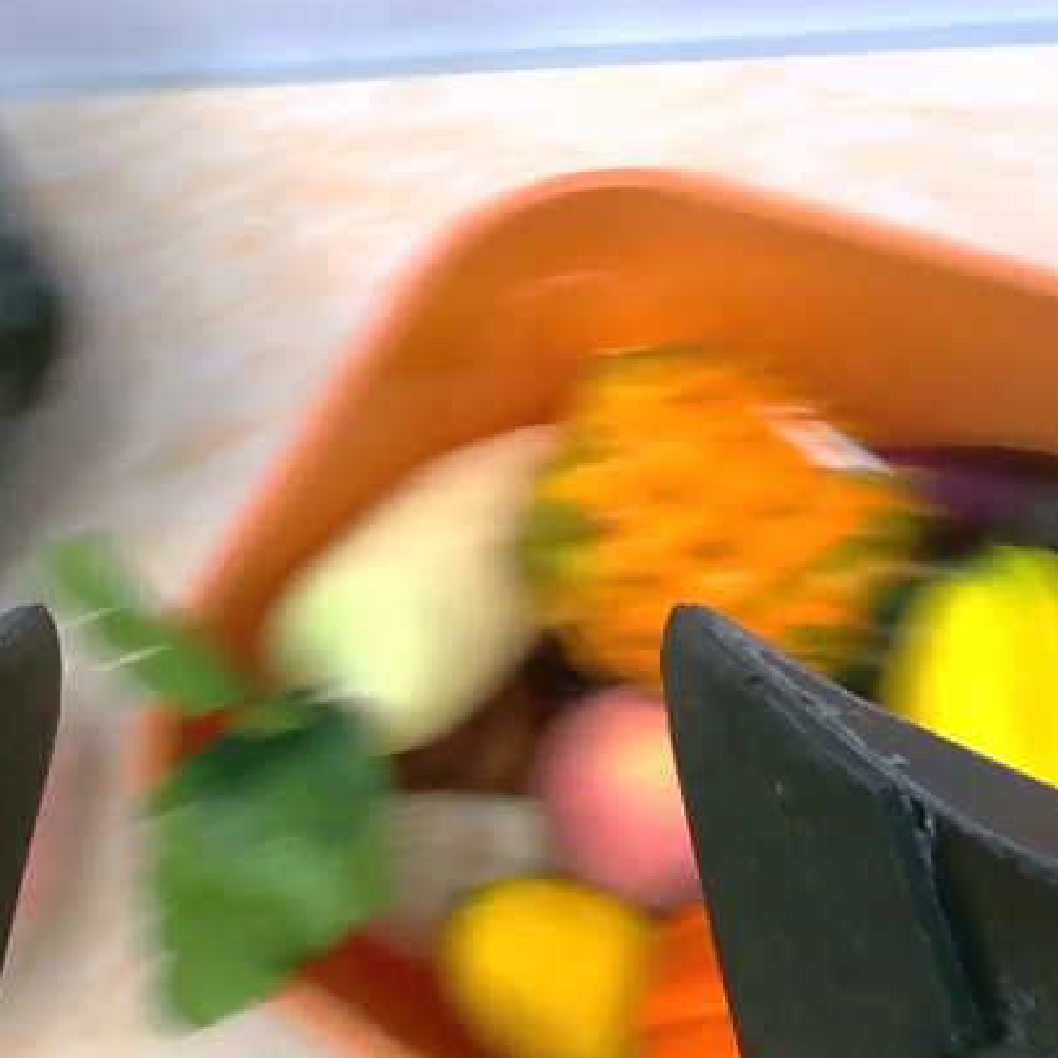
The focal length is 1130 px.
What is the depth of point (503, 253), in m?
0.382
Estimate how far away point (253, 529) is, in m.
0.331
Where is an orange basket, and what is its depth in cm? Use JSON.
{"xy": [952, 344], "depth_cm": 35.7}
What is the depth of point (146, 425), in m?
0.568
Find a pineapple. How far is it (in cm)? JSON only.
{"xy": [716, 503], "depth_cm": 28.2}
